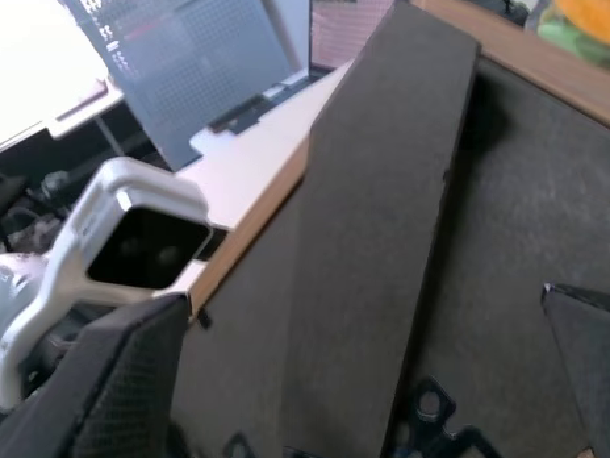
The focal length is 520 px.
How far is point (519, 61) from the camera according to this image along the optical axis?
0.450 feet

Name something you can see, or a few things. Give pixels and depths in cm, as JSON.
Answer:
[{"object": "dark stand", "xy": [384, 204], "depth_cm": 13.9}]

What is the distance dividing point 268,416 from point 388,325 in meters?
0.055

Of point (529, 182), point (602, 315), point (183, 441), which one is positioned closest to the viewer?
point (602, 315)

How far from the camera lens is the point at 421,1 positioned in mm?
162

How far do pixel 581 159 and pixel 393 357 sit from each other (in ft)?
0.219

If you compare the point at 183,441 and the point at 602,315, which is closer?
the point at 602,315

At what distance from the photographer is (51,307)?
0.206m

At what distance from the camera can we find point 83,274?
206 millimetres

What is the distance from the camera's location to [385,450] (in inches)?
5.37

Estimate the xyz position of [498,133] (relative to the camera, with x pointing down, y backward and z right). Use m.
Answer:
(-0.025, -0.137, 0.051)

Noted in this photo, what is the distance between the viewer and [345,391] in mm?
140

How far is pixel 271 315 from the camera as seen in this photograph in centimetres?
16.8

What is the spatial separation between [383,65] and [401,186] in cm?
3.5

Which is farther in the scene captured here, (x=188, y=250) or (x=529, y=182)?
(x=188, y=250)

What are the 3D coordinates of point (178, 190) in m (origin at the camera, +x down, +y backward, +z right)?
(-0.015, -0.210, -0.051)

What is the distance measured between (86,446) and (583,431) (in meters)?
0.099

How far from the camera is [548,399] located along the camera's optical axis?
114 mm
